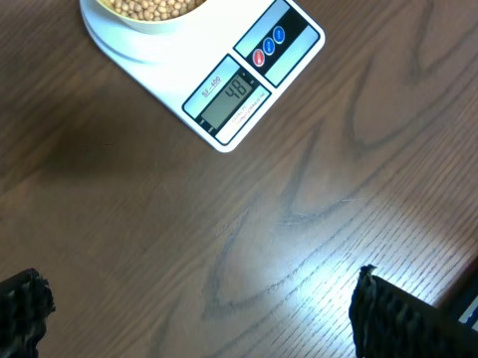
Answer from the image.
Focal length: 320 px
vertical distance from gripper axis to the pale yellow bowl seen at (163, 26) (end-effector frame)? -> 6.9 centimetres up
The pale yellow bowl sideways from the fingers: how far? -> 3.0 centimetres to the left
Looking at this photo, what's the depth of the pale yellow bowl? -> 24.9 centimetres
